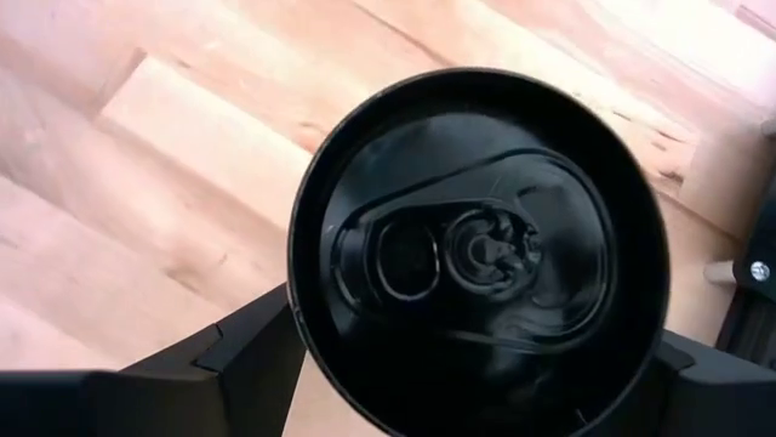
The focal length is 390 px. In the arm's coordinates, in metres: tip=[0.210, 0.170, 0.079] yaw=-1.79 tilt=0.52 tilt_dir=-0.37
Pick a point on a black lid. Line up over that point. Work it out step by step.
Black lid: at (479, 248)
Spot straight below the gripper: (425, 288)
Offset right in the picture ≈ 0.006 m
Offset up in the picture ≈ 0.009 m
Picture right, in the arm's axes = (cos(yaw), sin(yaw)) = (cos(-1.79), sin(-1.79)) = (-0.217, -0.976)
Picture up, in the arm's axes = (-sin(yaw), cos(yaw)) = (0.976, -0.217)
Move = offset right · picture right + offset up · picture up = 0.006 · (-0.217, -0.976) + 0.009 · (0.976, -0.217) = (0.007, -0.008) m
Target = tip + move = (0.210, 0.170) + (0.007, -0.008) = (0.217, 0.162) m
Length of the move = √(0.007² + (-0.008)²) = 0.011 m
Lined up before the move (within 0.02 m)? 0.011 < 0.02, so yes
